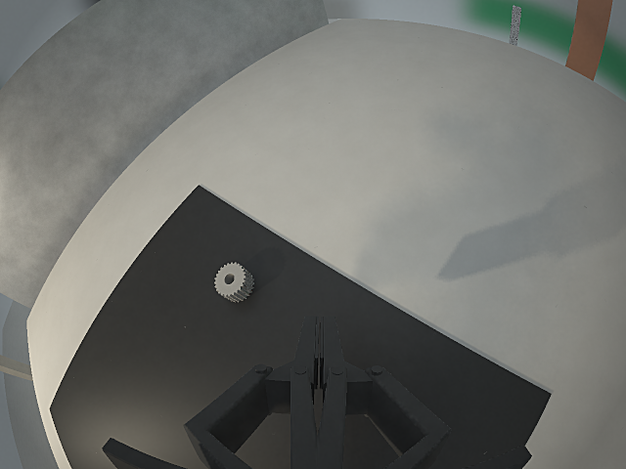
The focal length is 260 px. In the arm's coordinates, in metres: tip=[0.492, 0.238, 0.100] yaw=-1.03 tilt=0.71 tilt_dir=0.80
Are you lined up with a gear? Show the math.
Gear: pixel (238, 286)
Where the gripper would land if it went straight down: (333, 340)
Error right in the picture ≈ -0.076 m
Error up in the picture ≈ 0.041 m
Picture right, in the arm's axes = (cos(yaw), sin(yaw)) = (cos(-1.03), sin(-1.03)) = (0.515, -0.857)
Picture up, in the arm's axes = (-sin(yaw), cos(yaw)) = (0.857, 0.515)
Move = error right × picture right + error up × picture up = -0.076 × (0.515, -0.857) + 0.041 × (0.857, 0.515) = (-0.004, 0.086) m
Goal = tip + move = (0.492, 0.238) + (-0.004, 0.086) = (0.488, 0.324) m
Distance to move = √((-0.004)² + 0.086²) = 0.086 m
Lined up (within 0.02 m)? 0.086 ≥ 0.02, so no
